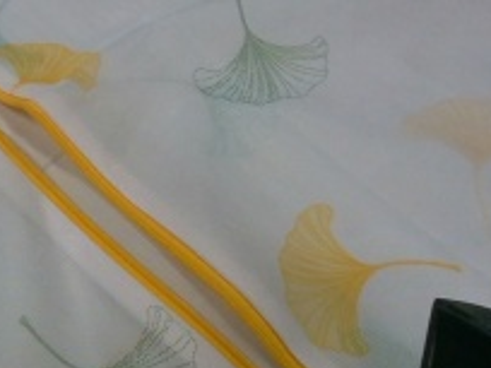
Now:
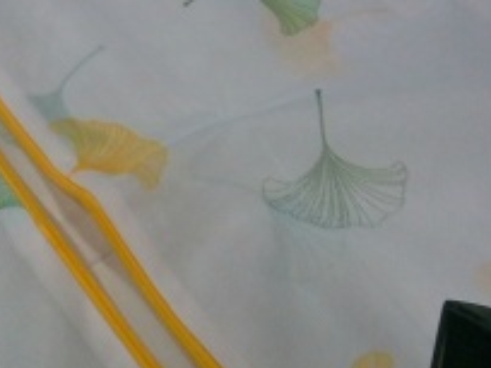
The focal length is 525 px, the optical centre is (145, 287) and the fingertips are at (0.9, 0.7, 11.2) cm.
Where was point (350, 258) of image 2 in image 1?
[283, 128]
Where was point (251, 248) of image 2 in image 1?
[190, 132]
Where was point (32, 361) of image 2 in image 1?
out of view
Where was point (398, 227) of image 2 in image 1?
[324, 94]
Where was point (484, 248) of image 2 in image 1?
[407, 103]
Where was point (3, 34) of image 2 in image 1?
out of view
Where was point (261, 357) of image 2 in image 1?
[211, 224]
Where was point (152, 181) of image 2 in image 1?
[90, 83]
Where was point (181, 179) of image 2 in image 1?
[117, 80]
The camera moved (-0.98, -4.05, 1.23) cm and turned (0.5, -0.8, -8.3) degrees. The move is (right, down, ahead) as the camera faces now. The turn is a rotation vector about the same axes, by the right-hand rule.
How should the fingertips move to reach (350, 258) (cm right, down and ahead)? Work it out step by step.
In image 1: (283, 128)
Lens distortion: small
Corrected for the turn = (283, 128) rotated by (-0.5, 0.8, 8.3) degrees = (312, 154)
Parallax in y = 154 - 258 = -104 px
Pixels from centre = 154 - 287 = -133 px
Depth = (focal length · move down - pixels from centre · move ahead) / parallax = (525 · (-4.05) - (-133) · 1.23) / (-104) = (-2126.25 - (-163.59)) / (-104) = -1962.66 / (-104) = 18.9 cm
Right of the camera = (x - centre x) · depth / focal length = (350 - 145) · 18.9 / 525 = 7.4 cm
Down from the camera = (y - centre y) · depth / focal length = (258 - 287) · 18.9 / 525 = -1.0 cm
Offset = (right, down, depth) - fingertips = (7.4, -1.0, 18.9) - (0.9, 0.7, 11.2) = (6.5, -1.7, 7.7) cm
If I closed now, would that point be between the fingertips? no
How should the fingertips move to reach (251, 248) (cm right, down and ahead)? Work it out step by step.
In image 1: (190, 132)
Lens distortion: small
Corrected for the turn = (190, 132) rotated by (-0.5, 0.8, 8.3) degrees = (219, 145)
Parallax in y = 145 - 248 = -103 px
Pixels from centre = 145 - 287 = -142 px
Depth = (focal length · move down - pixels from centre · move ahead) / parallax = (525 · (-4.05) - (-142) · 1.23) / (-103) = (-2126.25 - (-174.66)) / (-103) = -1951.59 / (-103) = 18.9 cm
Right of the camera = (x - centre x) · depth / focal length = (251 - 145) · 18.9 / 525 = 3.8 cm
Down from the camera = (y - centre y) · depth / focal length = (248 - 287) · 18.9 / 525 = -1.4 cm
Offset = (right, down, depth) - fingertips = (3.8, -1.4, 18.9) - (0.9, 0.7, 11.2) = (2.9, -2.1, 7.7) cm
If I closed now, would that point be between the fingertips? no
